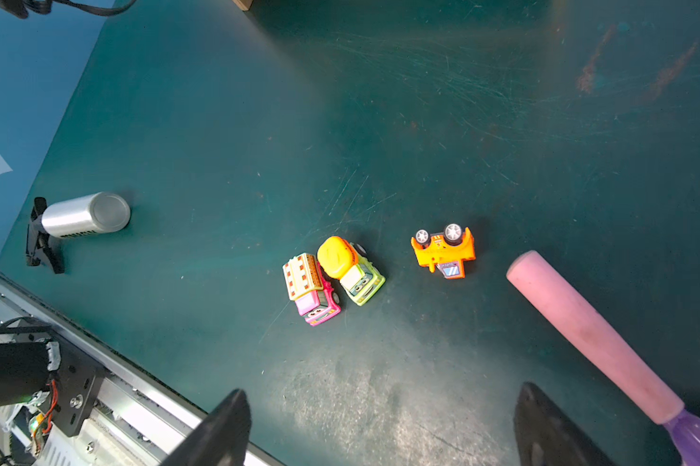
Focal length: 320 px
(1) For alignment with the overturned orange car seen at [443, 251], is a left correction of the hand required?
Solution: no
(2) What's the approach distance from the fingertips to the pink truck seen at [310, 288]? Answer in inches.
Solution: 5.6 inches forward.
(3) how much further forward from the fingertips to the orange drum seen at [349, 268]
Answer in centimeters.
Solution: Estimated 14.3 centimeters.
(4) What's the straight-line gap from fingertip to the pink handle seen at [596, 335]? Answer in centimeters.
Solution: Around 15.5 centimeters to the pink handle seen at [596, 335].
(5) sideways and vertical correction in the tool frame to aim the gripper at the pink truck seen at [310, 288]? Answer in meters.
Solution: To line the gripper up with the pink truck seen at [310, 288] in its own frame, it should move 0.048 meters to the left and 0.069 meters down.
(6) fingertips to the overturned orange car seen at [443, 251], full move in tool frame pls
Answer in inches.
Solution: The TCP reaches the overturned orange car seen at [443, 251] after a tool-frame translation of 2.0 inches to the right, 1.2 inches down and 5.2 inches forward.
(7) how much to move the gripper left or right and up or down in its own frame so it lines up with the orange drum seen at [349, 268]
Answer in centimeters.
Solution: The in-plane displacement from the gripper axis to the orange drum seen at [349, 268] amounts to 1.6 centimeters to the left and 5.2 centimeters down.
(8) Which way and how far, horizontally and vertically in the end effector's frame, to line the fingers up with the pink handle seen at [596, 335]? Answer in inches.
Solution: The sideways and vertical offset from the gripper's axis to the pink handle seen at [596, 335] is 5.1 inches to the right and 1.9 inches down.
